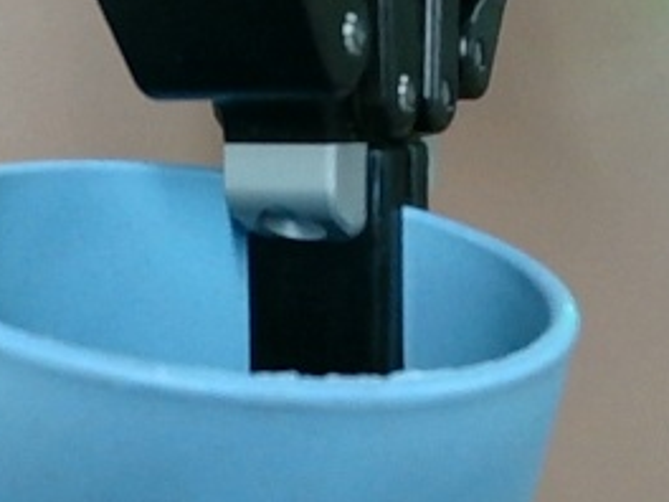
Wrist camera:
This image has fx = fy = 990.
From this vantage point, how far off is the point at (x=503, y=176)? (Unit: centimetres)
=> 64.6 cm
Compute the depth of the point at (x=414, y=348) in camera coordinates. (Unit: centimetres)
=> 14.2 cm
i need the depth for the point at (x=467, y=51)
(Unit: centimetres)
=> 16.2 cm
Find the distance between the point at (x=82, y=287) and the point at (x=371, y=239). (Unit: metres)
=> 0.040 m
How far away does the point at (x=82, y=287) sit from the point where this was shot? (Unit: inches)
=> 5.3 in
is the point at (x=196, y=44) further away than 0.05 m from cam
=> yes
